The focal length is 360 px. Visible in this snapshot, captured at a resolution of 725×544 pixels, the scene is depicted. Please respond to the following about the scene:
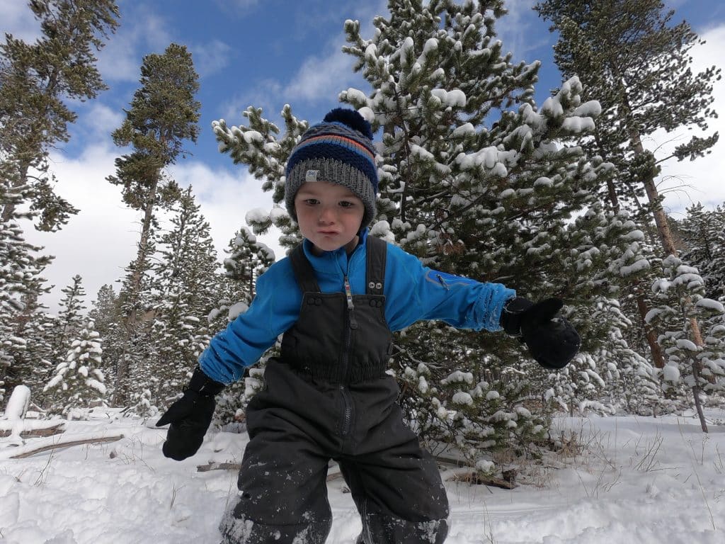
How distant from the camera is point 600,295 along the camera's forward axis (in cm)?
364

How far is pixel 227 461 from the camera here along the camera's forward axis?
11.7 ft

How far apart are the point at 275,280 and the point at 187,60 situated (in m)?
20.1

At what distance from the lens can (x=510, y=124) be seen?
3.82 m

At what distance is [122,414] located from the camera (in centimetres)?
1272

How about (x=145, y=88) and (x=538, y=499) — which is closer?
(x=538, y=499)

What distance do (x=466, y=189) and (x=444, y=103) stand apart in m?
0.76

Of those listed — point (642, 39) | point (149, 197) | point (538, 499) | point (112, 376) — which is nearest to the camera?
point (538, 499)

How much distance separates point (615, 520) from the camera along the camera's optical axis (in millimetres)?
2057

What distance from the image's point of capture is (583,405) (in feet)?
31.4

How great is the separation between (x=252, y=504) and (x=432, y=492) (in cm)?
71

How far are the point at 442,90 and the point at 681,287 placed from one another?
4.49 m

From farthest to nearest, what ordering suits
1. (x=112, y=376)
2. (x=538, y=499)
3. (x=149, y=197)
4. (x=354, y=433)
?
(x=112, y=376) → (x=149, y=197) → (x=538, y=499) → (x=354, y=433)

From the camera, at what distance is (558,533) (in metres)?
2.03

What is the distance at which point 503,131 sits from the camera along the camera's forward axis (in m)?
4.13

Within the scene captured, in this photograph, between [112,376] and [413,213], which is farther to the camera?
[112,376]

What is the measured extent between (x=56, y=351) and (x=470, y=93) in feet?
62.6

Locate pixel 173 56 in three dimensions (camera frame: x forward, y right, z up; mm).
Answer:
(16797, -8882, 10149)

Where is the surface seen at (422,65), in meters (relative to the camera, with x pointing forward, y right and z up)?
(2.89, 0.49, 1.67)

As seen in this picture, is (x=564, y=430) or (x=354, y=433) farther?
(x=564, y=430)

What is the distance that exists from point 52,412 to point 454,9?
13.4m

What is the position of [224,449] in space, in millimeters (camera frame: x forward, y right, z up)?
(3986, -1539, -1981)

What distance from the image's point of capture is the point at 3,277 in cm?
1033
